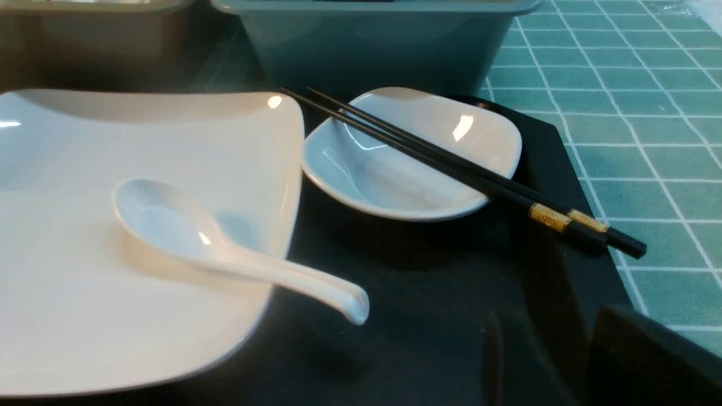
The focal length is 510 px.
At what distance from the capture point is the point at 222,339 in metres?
0.221

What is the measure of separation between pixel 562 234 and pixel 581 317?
0.051 meters

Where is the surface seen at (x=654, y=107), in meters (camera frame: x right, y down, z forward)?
(0.225, -0.084, 0.409)

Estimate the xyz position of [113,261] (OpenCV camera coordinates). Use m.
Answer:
(-0.140, 0.027, 0.279)

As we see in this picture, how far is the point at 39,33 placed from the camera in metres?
0.360

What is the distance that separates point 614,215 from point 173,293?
261mm

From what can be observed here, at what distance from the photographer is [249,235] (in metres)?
0.286

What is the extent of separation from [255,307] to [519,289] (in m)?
0.137

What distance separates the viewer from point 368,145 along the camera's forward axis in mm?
339

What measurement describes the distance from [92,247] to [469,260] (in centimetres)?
21.1

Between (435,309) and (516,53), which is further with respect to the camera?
(516,53)

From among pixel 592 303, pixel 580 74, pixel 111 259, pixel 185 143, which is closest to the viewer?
pixel 592 303

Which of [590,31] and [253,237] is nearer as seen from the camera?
[253,237]

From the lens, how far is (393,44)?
0.361 metres

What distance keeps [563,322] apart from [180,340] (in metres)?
0.175

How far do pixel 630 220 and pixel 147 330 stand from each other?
279 millimetres

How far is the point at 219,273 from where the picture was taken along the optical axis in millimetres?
261

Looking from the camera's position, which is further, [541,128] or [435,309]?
[541,128]

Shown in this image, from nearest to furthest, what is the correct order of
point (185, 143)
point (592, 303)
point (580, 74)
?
point (592, 303) → point (185, 143) → point (580, 74)

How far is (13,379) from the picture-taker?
0.731ft

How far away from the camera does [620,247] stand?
24.9 cm

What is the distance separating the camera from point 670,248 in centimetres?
29.7

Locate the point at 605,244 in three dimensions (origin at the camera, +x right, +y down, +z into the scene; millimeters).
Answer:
(113, 15, 247)
